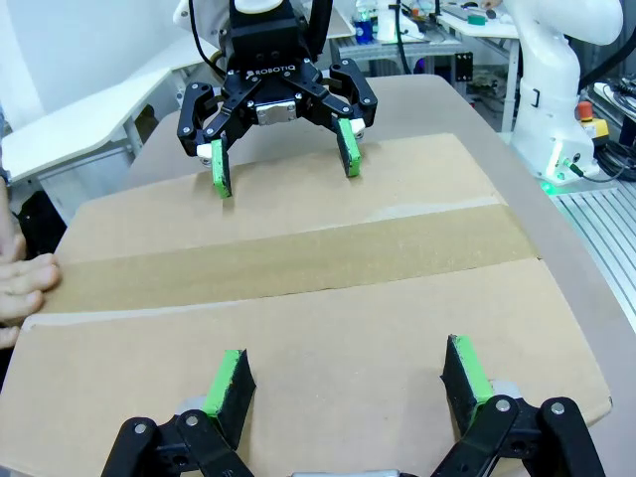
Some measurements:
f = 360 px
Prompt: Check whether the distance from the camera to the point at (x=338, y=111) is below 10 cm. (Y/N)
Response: N.

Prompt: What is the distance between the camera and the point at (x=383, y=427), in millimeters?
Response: 122 mm.

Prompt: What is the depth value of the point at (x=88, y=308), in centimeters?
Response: The point at (x=88, y=308) sits about 18.4 cm away.

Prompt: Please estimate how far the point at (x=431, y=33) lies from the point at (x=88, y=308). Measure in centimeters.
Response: Close to 181.4 cm.

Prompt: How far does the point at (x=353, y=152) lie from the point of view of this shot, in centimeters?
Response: Looks like 24.4 cm.

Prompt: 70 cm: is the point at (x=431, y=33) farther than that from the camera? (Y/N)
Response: Y.

